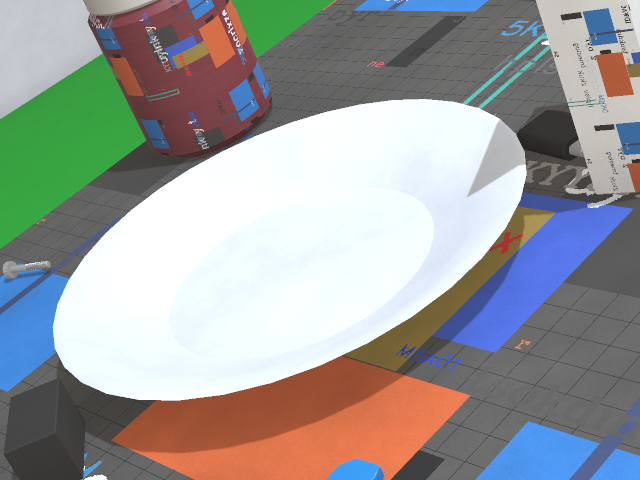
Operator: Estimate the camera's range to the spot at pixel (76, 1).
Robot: About 126.0 inches
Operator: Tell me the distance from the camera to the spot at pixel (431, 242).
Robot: About 22.3 inches
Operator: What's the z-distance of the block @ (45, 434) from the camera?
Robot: About 20.1 inches
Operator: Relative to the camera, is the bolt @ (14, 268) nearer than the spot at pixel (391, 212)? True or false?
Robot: False
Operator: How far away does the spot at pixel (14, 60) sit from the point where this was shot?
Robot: About 123.2 inches
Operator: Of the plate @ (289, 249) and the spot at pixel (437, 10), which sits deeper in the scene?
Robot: The spot at pixel (437, 10)
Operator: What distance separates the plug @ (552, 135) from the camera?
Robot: About 23.4 inches
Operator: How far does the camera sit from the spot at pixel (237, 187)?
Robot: About 26.2 inches
